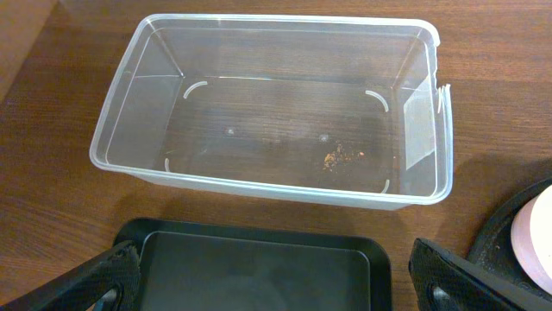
the black tray near (217,268) left/right from fingers - left 6.3 centimetres
forward reach from fingertips to the black tray near (217,268) - 14.4 centimetres
fingers-to-black tray near (217,268) vertical offset, tool frame - down 16.7 centimetres
